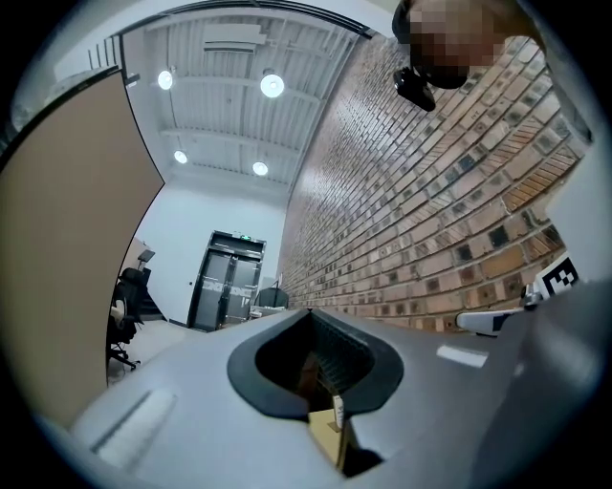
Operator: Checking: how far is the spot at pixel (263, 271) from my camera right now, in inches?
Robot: about 163 in
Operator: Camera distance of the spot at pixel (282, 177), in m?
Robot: about 5.10 m
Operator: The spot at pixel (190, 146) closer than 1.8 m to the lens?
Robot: no
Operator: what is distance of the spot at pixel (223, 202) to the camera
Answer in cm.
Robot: about 444 cm
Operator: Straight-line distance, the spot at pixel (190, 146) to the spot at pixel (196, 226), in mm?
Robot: about 2934 mm
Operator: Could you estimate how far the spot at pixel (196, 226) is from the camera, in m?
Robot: about 3.86 m
